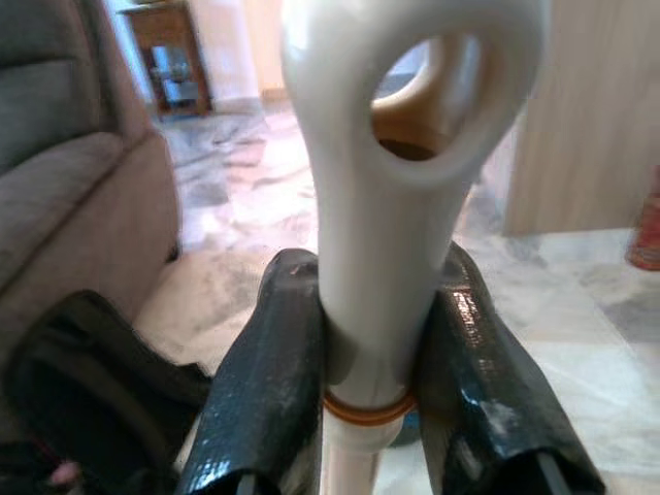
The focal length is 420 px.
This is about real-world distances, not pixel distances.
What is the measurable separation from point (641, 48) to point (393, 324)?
4.479ft

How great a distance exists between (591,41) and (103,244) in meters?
1.296

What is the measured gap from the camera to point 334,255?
65 millimetres

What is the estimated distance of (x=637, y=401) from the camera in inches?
36.01

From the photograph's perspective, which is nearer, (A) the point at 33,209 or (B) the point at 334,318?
(B) the point at 334,318

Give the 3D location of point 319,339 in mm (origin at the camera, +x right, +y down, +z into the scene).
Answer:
(-2, 15, 66)

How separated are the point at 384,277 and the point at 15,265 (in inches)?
37.70

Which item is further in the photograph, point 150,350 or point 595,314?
point 595,314

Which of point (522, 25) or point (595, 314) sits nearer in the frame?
point (522, 25)

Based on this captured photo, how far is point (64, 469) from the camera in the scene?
788 millimetres

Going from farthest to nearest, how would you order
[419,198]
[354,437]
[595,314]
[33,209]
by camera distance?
[595,314] → [33,209] → [354,437] → [419,198]

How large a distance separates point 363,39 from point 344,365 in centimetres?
5.4

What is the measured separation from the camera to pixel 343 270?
0.215 ft

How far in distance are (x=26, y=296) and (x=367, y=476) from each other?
2.977ft

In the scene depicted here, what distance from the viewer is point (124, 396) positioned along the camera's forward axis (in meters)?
0.837

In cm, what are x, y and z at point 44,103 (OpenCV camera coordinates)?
(-67.1, -33.0, 97.2)

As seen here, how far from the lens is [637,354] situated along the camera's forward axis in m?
1.006

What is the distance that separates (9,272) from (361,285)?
0.950 metres

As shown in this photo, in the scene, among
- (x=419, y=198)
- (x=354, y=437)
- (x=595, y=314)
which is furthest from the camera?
(x=595, y=314)

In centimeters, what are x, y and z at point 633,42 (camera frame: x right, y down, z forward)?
(75.3, -51.2, 106.3)

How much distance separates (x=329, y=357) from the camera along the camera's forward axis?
7.9 cm

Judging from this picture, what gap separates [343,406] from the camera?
8.6cm

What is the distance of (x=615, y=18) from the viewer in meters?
1.030
